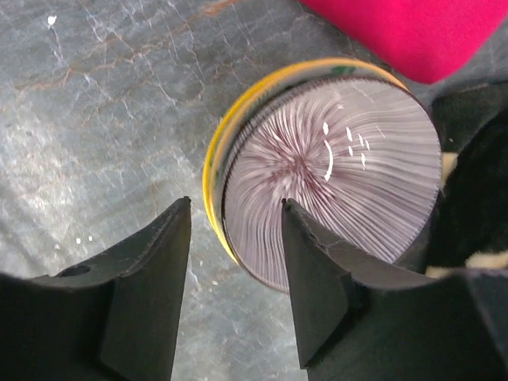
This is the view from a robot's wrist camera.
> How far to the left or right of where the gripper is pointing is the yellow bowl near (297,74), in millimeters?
Right by 28 millimeters.
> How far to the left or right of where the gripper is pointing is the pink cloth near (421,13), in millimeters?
Right by 103 millimeters.
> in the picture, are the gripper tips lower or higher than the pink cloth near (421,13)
Lower.
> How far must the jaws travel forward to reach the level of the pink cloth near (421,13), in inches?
4.1 inches.
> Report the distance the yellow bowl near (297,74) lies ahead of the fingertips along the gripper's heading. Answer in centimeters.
5.0 centimeters.
